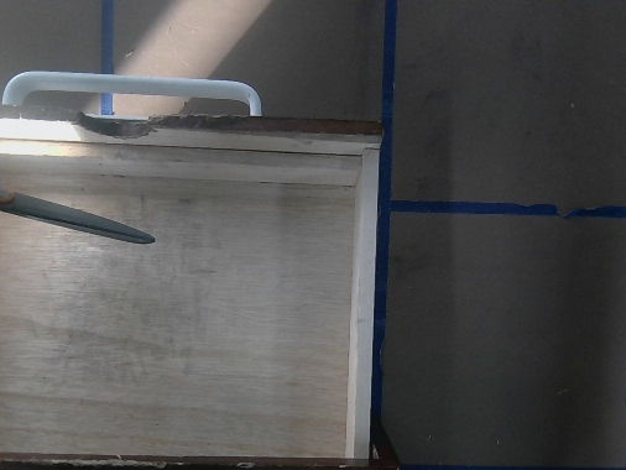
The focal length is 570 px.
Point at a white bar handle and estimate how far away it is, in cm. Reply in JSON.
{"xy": [25, 83], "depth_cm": 36.4}
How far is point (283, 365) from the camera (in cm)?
39.0
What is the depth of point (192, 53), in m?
0.487
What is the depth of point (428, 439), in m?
0.516
